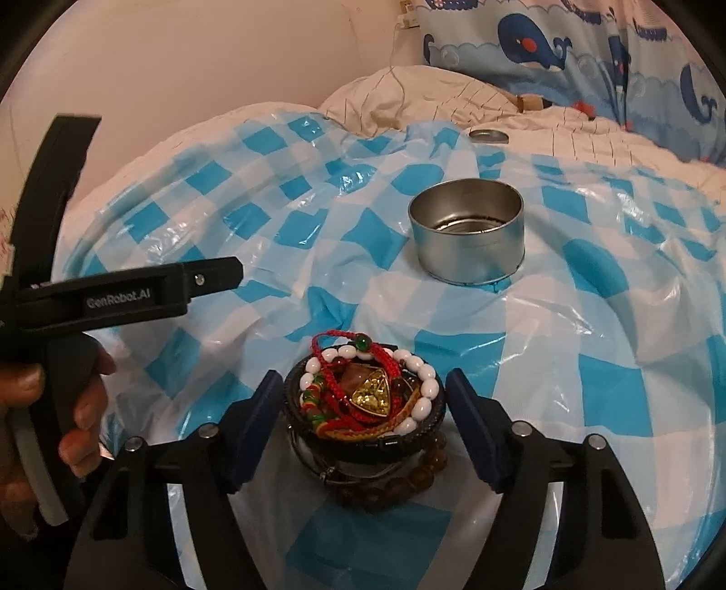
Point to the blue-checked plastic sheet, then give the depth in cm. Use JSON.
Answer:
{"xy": [272, 191], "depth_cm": 37.5}

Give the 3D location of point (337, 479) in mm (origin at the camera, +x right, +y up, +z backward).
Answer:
(-11, -76, -104)

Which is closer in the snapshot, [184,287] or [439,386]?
[184,287]

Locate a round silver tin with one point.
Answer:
(467,232)

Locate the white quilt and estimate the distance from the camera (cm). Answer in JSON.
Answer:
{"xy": [408, 95], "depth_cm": 67.5}

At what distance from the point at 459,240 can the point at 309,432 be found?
15.0cm

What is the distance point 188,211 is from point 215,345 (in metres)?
0.22

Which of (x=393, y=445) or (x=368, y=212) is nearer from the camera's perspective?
(x=393, y=445)

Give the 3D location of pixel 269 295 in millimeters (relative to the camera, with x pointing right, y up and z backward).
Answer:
(-88, 9, -248)

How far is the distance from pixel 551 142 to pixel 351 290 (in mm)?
643

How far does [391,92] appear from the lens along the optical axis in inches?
25.62

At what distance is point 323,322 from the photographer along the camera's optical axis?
0.20 m

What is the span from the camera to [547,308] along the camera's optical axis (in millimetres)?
155

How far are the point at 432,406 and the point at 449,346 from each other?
0.06 m

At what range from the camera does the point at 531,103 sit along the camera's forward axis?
62.5cm

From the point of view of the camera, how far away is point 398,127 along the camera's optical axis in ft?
2.24

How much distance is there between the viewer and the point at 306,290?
241mm

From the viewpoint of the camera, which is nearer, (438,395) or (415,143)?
(438,395)

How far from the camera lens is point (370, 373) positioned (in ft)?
0.43

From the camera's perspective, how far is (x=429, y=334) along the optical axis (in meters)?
0.18
